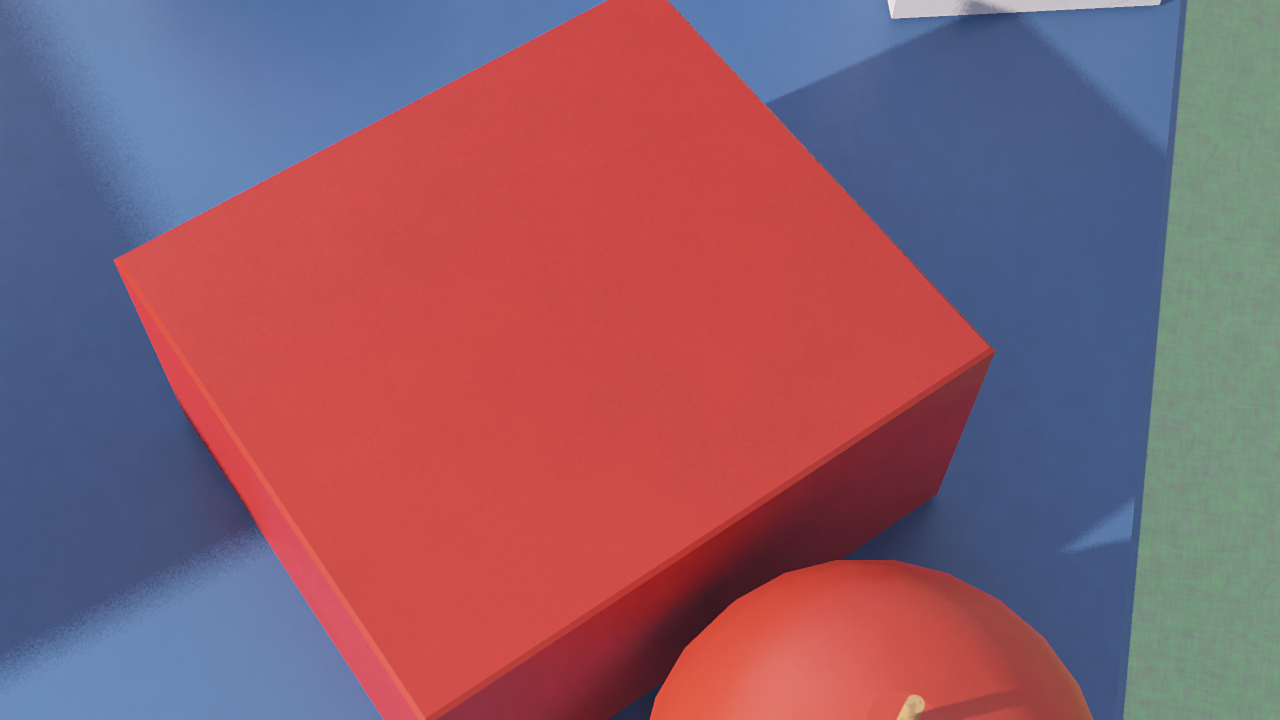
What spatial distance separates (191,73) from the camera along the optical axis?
371 mm

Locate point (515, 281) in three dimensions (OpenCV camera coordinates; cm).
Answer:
(-2.1, -1.3, 27.9)

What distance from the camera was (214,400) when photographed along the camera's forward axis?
267 millimetres

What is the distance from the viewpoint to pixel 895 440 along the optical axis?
0.279 metres

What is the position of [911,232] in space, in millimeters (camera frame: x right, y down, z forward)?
(57, -27, 354)

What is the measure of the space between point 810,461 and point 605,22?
0.095 metres

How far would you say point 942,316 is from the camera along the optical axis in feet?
0.912

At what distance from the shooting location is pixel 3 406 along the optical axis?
330mm

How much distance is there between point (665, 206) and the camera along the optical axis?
0.288 meters

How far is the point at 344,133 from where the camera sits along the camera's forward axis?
0.364m

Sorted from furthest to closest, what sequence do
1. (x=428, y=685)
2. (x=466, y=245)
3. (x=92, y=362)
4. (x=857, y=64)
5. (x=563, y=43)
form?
(x=857, y=64)
(x=92, y=362)
(x=563, y=43)
(x=466, y=245)
(x=428, y=685)

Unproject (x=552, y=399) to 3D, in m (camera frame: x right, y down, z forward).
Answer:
(-0.014, 0.006, 0.269)

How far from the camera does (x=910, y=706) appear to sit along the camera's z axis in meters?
0.224

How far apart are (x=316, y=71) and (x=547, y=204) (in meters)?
0.108

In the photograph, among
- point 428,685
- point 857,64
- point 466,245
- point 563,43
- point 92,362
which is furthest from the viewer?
point 857,64

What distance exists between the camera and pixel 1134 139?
36.8 cm

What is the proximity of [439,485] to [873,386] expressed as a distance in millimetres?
71

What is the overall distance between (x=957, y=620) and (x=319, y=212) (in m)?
0.125

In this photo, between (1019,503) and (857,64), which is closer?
(1019,503)

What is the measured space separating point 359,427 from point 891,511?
0.104 meters

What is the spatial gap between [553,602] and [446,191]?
7.7 centimetres

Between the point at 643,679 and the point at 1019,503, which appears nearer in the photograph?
the point at 643,679

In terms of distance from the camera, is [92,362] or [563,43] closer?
[563,43]
